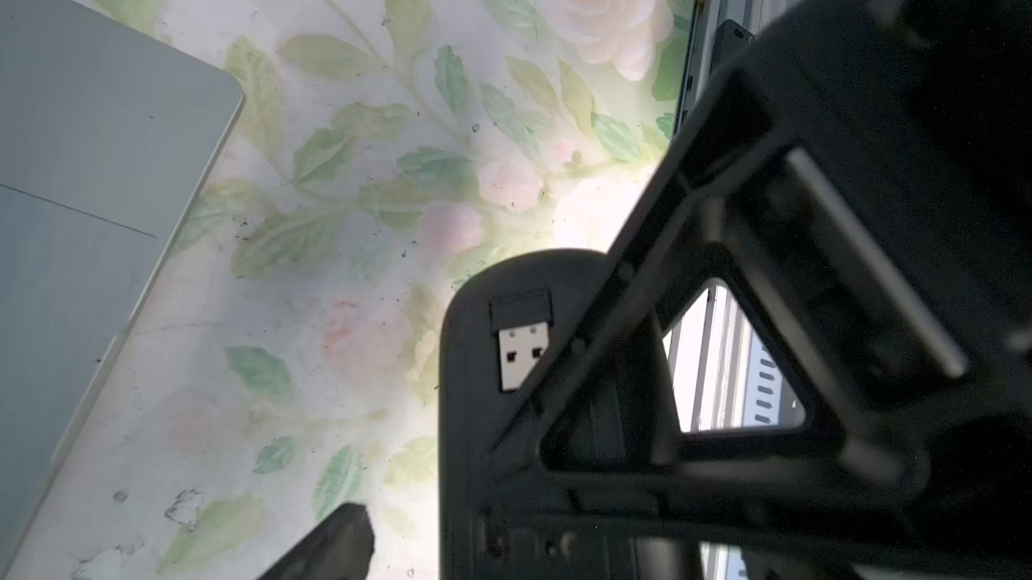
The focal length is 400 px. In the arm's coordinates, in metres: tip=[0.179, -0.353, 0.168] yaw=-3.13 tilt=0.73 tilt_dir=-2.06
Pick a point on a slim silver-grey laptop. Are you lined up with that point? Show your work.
Slim silver-grey laptop: pixel (117, 114)
Where the gripper would land if lowered vertically: (451, 411)
Gap right in the image ≈ -0.156 m
Gap up in the image ≈ 0.135 m
Image right, in the arm's axes = (cos(yaw), sin(yaw)) = (cos(-3.13), sin(-3.13)) = (-1.000, -0.012)
Image up, in the arm's axes = (-sin(yaw), cos(yaw)) = (0.012, -1.000)
Move = gap right × image right + gap up × image up = -0.156 × (-1.000, -0.012) + 0.135 × (0.012, -1.000) = (0.158, -0.133) m
New position = tip + move = (0.179, -0.353) + (0.158, -0.133) = (0.337, -0.486) m
Length of the move = √(0.158² + (-0.133)²) = 0.207 m
Lined up (within 0.02 m)? 0.207 ≥ 0.02, so no
